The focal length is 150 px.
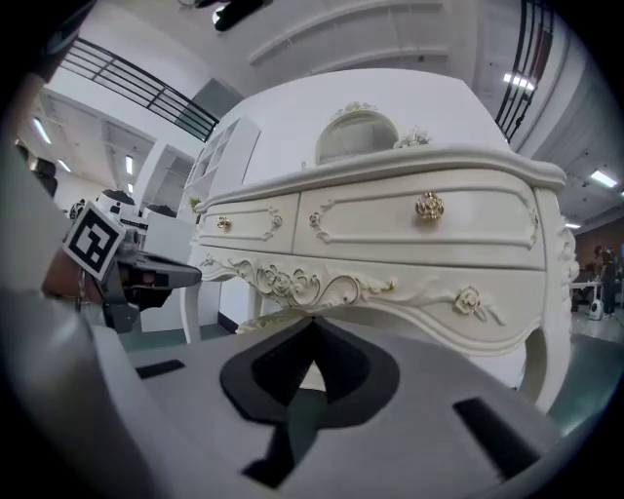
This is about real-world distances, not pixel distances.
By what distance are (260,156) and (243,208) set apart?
1.031 meters

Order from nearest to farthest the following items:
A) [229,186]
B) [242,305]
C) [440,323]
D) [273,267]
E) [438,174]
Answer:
[440,323] → [438,174] → [273,267] → [242,305] → [229,186]

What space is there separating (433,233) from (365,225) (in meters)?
0.086

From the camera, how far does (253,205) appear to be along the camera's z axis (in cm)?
31.6

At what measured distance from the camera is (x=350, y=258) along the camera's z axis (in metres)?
0.196

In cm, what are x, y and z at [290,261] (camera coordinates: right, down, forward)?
(-4.0, 2.7, 24.3)

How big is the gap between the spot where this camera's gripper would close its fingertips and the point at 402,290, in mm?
115

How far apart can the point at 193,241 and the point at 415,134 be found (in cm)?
92.5

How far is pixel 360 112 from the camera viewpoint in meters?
0.672

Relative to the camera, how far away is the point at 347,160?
0.205 meters

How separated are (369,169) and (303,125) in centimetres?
103.7

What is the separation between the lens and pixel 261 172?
39.40 inches

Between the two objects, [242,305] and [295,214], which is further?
[242,305]

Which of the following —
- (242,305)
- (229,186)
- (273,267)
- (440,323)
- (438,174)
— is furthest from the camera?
(229,186)

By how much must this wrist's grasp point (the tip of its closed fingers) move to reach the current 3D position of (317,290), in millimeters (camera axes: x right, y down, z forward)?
(12, 12, 98)

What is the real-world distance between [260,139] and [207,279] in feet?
4.520

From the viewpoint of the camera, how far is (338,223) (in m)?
0.215

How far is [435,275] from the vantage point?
132mm

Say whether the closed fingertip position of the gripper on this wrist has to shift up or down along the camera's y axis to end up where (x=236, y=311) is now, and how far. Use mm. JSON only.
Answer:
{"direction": "down", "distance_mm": 408}

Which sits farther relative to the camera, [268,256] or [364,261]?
[268,256]

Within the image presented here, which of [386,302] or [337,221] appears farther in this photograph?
[337,221]

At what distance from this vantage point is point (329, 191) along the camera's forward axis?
233 millimetres

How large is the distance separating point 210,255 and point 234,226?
107 mm

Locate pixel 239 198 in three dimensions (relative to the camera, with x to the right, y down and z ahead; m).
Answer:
(-0.181, -0.116, 0.327)

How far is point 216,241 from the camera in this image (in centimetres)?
34.2

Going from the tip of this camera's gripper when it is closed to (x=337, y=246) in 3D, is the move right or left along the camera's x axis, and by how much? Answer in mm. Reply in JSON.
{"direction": "right", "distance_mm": 42}

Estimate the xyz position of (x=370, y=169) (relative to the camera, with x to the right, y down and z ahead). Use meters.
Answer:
(0.081, -0.110, 0.190)
